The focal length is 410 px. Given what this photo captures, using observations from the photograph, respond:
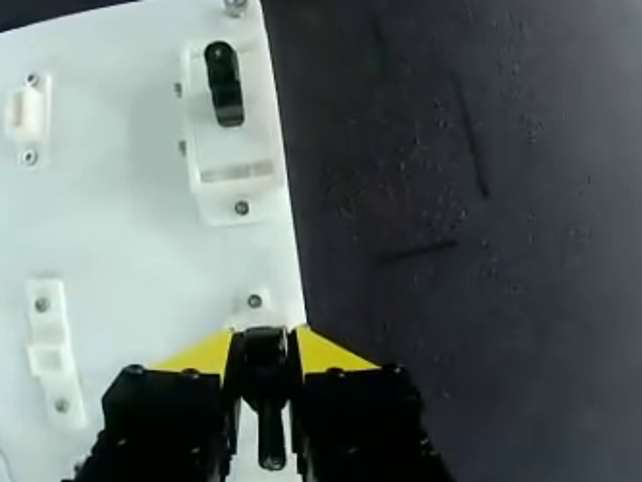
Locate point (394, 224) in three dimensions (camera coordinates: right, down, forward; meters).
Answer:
(0.028, -0.006, 0.156)

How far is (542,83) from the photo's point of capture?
6.80 inches

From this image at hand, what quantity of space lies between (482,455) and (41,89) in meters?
0.249

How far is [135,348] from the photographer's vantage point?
0.131m

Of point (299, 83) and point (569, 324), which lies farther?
point (569, 324)

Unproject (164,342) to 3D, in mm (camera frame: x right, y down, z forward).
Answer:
(-54, 37, 133)

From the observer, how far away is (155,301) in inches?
5.22

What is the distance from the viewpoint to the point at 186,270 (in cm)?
13.5

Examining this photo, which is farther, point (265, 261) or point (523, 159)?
point (523, 159)

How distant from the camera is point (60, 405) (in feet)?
0.409

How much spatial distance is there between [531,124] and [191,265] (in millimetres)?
161

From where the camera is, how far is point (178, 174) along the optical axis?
5.26 inches

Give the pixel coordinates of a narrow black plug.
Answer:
(263, 411)

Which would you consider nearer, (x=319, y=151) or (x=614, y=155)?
(x=319, y=151)

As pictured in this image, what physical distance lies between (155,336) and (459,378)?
0.123 m

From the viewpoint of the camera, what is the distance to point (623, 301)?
0.184m

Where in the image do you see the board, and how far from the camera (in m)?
(133, 180), 0.131 m

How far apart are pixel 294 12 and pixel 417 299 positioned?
0.127 meters

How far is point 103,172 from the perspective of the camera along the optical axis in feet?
0.422
